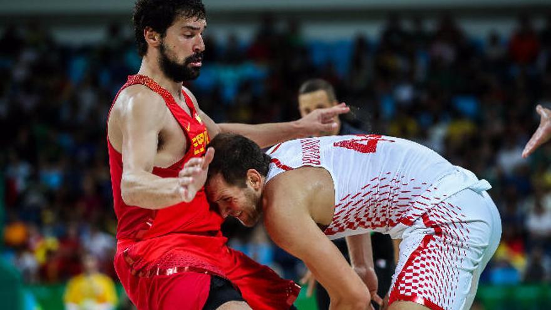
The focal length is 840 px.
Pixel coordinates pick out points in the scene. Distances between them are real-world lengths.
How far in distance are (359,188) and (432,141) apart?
10428mm

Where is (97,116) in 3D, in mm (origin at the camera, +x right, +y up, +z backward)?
(-3320, 712, -15570)

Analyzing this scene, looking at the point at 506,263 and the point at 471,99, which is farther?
the point at 471,99

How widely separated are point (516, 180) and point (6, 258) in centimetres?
791

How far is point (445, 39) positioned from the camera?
1656 centimetres

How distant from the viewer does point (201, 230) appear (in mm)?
4309

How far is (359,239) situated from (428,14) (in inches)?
521

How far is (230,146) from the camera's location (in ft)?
13.5

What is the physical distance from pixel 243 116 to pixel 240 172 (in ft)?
37.4

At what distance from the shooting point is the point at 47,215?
1316 cm

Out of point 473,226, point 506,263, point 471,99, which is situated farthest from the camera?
point 471,99

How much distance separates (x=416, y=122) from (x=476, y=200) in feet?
35.2

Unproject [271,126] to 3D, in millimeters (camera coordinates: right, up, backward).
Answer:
(-26, 183, -5312)

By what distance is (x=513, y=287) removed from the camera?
9.80 metres

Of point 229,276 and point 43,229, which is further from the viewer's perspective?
point 43,229

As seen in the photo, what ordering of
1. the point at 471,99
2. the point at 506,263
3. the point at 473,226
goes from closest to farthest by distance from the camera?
the point at 473,226 < the point at 506,263 < the point at 471,99

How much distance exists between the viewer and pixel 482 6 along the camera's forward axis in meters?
17.2

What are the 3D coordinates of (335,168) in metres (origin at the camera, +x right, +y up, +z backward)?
(0.30, -0.07, -4.14)

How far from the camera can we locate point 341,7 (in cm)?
1747

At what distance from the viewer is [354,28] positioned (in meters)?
17.5

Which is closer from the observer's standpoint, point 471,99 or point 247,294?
point 247,294

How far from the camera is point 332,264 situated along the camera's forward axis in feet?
12.7

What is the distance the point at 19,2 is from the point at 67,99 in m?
3.02
